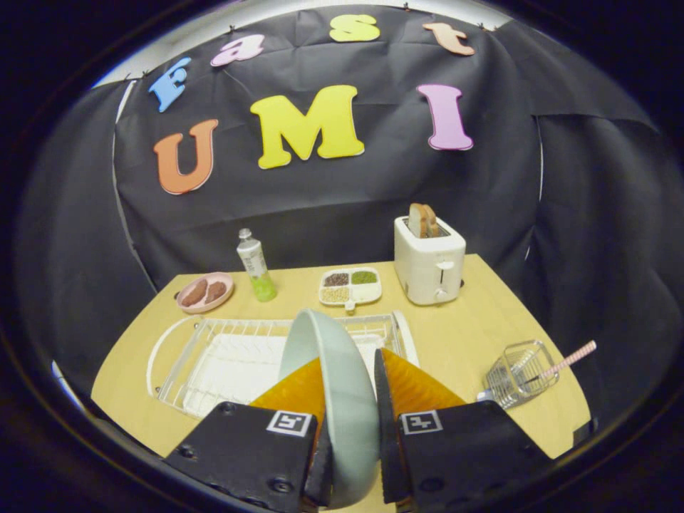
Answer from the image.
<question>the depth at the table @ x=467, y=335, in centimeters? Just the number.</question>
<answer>38.4</answer>
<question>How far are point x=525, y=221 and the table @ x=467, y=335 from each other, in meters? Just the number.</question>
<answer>0.705</answer>
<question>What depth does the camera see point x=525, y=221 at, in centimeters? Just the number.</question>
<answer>71.7</answer>
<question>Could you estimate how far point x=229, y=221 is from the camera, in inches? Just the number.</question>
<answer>29.4</answer>
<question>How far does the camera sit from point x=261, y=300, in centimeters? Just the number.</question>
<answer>59.6</answer>
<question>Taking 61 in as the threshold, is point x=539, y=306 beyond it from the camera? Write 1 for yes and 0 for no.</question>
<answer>0</answer>
